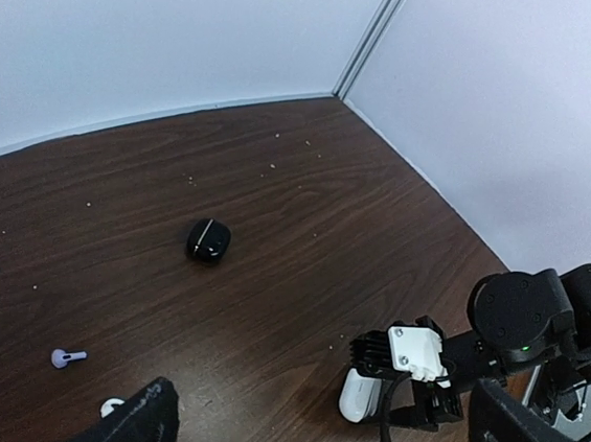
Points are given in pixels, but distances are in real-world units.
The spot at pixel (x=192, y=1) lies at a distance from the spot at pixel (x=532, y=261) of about 79.9cm.
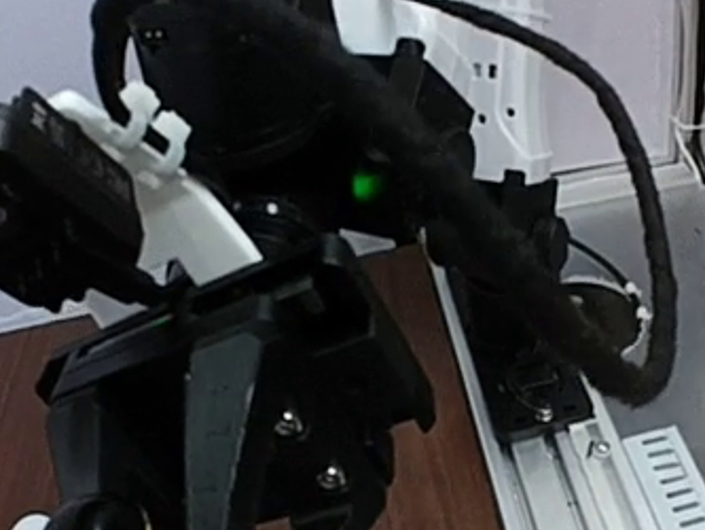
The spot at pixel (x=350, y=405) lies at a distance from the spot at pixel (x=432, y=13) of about 19.1cm.
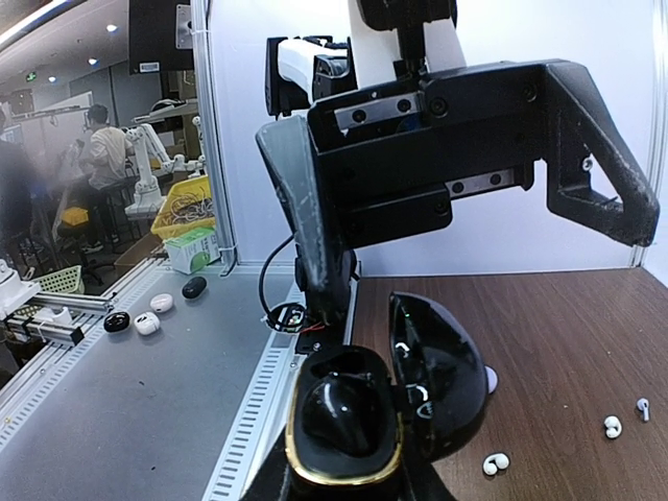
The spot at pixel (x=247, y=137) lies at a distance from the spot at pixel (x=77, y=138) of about 303.6cm.
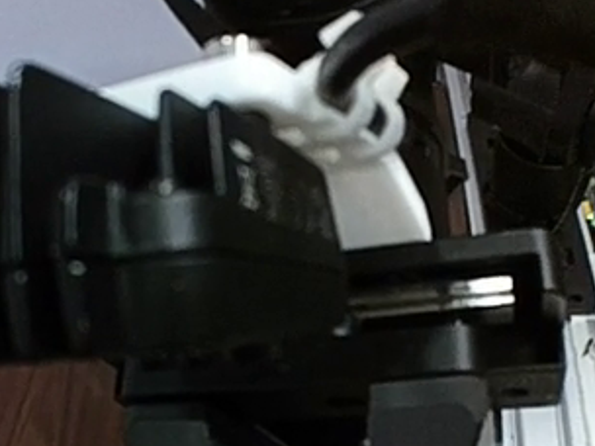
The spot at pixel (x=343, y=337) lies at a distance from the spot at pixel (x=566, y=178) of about 33.7cm.
